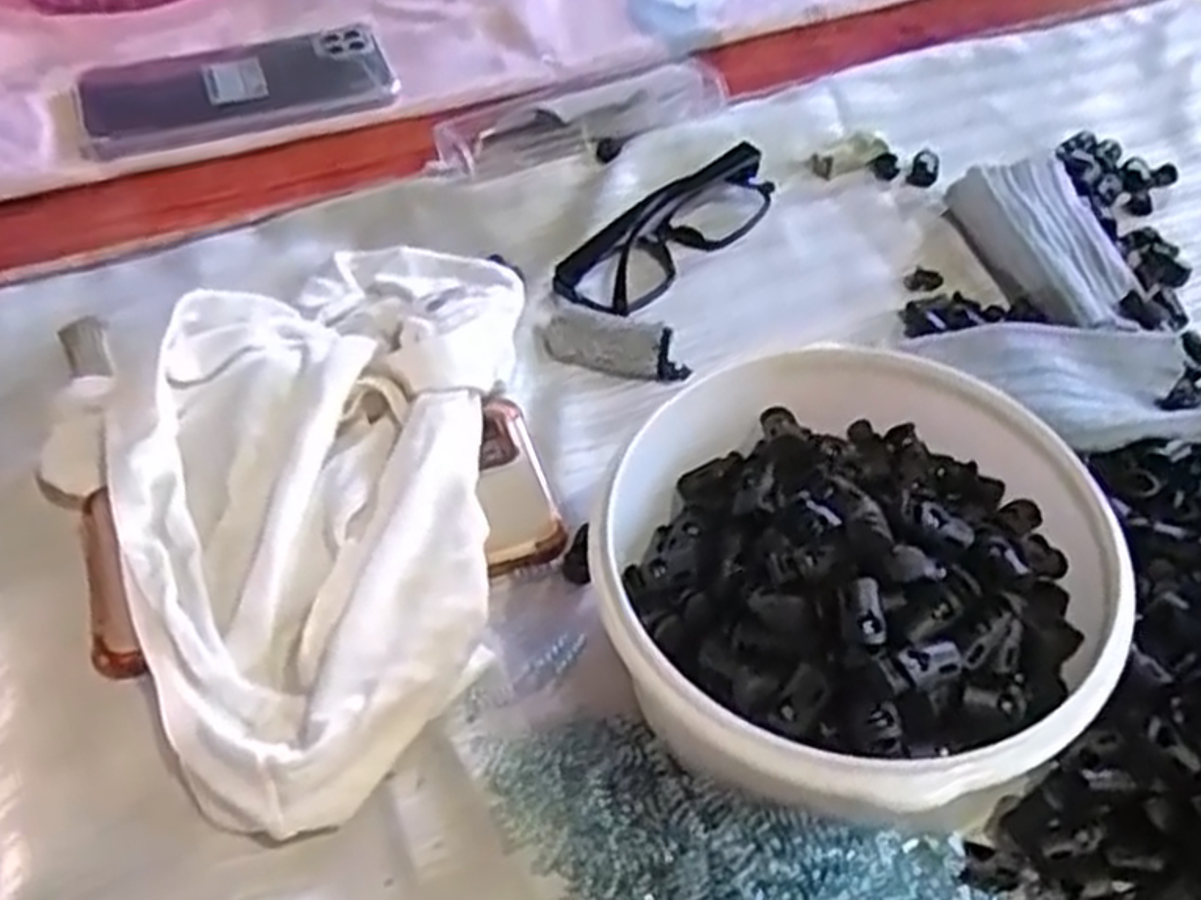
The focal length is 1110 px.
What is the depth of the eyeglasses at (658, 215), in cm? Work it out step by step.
Endpoints: (555, 294), (758, 147)
Actual size ≈ 11.8 cm
Size in the image = √((758 − 555)² + (294 − 147)²) = 251 px
Depth = focal length × actual size ÷ size in the image = 1110 × 11.8 ÷ 251 = 52.2 cm
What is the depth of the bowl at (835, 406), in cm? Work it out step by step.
Endpoints: (591, 586), (1134, 586)
Actual size ≈ 18.0 cm
Size in the image = 1134 − 591 = 543 px
Depth = focal length × actual size ÷ size in the image = 1110 × 18.0 ÷ 543 = 36.8 cm
